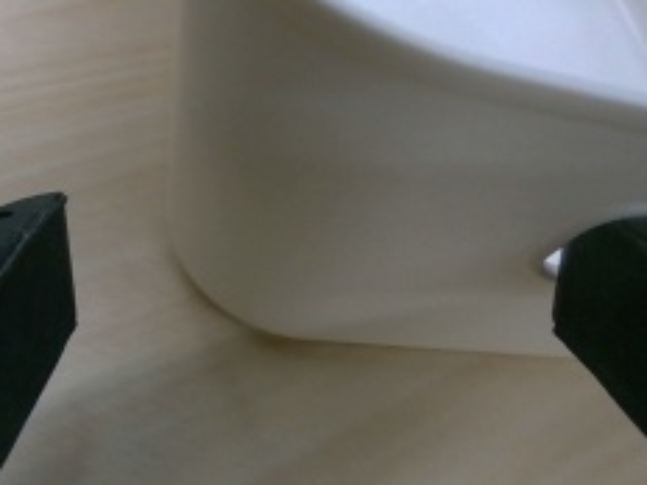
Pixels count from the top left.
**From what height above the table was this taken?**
13.2 cm

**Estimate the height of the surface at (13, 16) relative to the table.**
0.0 cm

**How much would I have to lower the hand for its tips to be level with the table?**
4.1 cm

